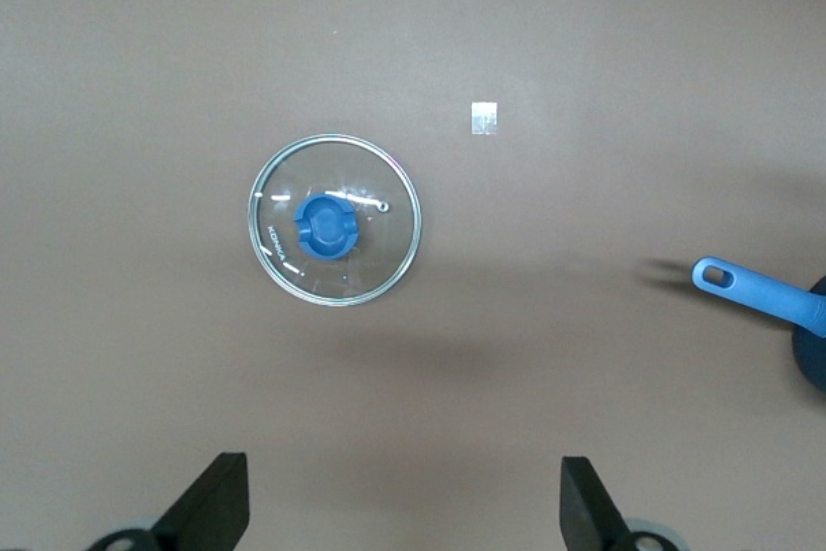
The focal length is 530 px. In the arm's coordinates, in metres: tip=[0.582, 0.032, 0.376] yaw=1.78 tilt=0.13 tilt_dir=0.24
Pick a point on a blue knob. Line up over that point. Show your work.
Blue knob: pixel (324, 219)
Where the gripper would land: (428, 247)
Gap right in the image ≈ -0.091 m
Gap up in the image ≈ 0.037 m
Image right, in the arm's axes = (cos(yaw), sin(yaw)) = (cos(1.78), sin(1.78)) = (-0.208, 0.978)
Image up, in the arm's axes = (-sin(yaw), cos(yaw)) = (-0.978, -0.208)
Move = gap right × image right + gap up × image up = -0.091 × (-0.208, 0.978) + 0.037 × (-0.978, -0.208) = (-0.017, -0.097) m
New position = tip + move = (0.582, 0.032) + (-0.017, -0.097) = (0.565, -0.065) m
Length of the move = √((-0.017)² + (-0.097)²) = 0.098 m
Lined up to begin with (within 0.02 m)? 0.098 ≥ 0.02, so no
